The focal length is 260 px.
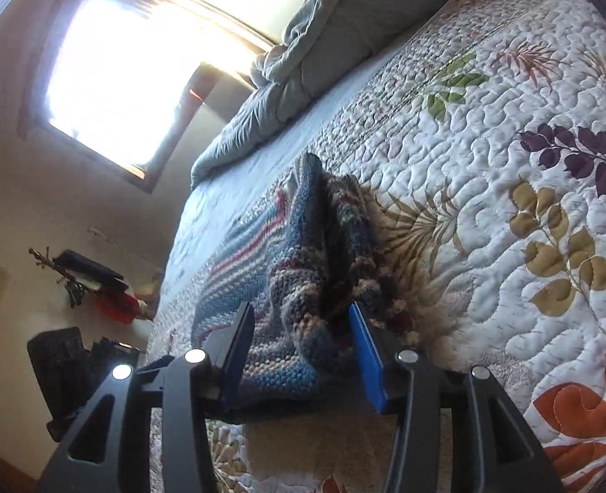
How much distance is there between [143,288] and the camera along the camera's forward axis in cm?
233.6

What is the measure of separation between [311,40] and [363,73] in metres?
0.165

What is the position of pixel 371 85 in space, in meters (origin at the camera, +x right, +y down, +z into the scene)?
(0.116, -0.273, 0.360)

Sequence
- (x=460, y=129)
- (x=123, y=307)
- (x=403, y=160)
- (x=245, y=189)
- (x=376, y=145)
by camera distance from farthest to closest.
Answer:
(x=123, y=307) > (x=245, y=189) > (x=376, y=145) > (x=403, y=160) > (x=460, y=129)

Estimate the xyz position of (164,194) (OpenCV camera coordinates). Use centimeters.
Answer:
(-130.4, -48.6, 211.4)

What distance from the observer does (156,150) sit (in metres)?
1.810

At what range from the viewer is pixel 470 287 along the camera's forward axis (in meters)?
0.135

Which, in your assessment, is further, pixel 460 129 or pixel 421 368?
pixel 460 129

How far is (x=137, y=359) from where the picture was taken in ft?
5.196

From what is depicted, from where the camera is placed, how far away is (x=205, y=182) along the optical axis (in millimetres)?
1322

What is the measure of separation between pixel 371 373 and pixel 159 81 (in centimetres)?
224.6

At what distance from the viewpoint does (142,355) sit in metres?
1.690

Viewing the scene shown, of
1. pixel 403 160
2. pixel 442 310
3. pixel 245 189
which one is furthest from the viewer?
pixel 245 189

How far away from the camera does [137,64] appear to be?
1.297 meters

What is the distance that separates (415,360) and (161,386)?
3.31 inches

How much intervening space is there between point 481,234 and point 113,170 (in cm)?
265.8

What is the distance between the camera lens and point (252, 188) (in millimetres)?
683

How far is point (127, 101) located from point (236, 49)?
1093 millimetres

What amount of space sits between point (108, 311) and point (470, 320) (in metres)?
2.616

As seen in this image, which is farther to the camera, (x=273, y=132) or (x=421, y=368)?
(x=273, y=132)

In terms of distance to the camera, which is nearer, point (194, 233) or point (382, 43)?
point (382, 43)

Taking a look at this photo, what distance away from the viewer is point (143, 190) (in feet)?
6.733

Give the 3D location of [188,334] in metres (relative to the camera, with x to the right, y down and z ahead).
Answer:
(-0.280, 0.215, 0.555)
